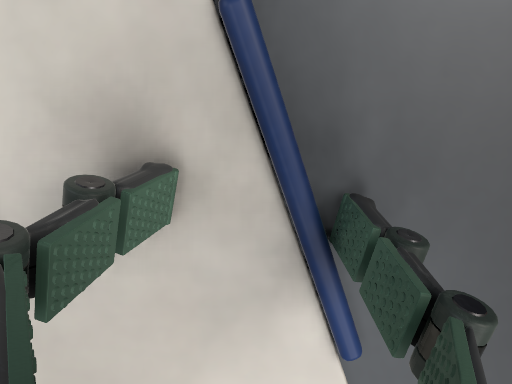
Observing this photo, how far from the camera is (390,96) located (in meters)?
0.17

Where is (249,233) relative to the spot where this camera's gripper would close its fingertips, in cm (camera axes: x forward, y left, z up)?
(1.6, -0.3, -0.9)

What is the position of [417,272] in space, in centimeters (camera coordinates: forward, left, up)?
(13.2, -5.0, -2.5)

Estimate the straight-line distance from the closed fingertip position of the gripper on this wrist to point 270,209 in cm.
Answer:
1.8

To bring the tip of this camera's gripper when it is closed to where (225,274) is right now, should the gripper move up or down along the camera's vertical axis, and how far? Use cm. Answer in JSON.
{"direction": "down", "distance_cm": 2.8}

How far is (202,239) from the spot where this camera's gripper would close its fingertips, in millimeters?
26

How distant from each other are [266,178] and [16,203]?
101 millimetres

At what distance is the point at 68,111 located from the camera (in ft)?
0.52

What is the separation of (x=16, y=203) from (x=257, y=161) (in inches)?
3.86

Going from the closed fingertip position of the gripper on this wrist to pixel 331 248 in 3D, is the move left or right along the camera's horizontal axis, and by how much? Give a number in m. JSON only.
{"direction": "right", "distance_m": 0.041}

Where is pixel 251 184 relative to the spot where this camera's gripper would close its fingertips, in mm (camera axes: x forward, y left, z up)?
(8, -4, 12)

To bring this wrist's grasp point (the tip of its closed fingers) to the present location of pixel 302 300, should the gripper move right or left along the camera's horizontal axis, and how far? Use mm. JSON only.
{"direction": "right", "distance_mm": 28}

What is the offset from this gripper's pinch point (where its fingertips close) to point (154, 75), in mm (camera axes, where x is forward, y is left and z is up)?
(-13, 32, 52)

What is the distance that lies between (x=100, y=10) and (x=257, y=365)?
0.17 m

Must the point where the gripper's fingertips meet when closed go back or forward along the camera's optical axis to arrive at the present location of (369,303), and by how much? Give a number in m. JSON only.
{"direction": "back", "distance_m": 0.021}

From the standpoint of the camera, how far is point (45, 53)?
0.15m

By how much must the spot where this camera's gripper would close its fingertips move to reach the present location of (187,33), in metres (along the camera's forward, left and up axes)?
(-0.017, 0.019, 0.066)

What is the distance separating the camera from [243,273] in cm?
19.4

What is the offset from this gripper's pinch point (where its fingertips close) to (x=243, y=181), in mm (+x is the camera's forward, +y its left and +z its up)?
(7, -1, 13)

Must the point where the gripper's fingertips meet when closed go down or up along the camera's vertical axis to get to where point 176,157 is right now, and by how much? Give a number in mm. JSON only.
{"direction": "up", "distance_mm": 23}
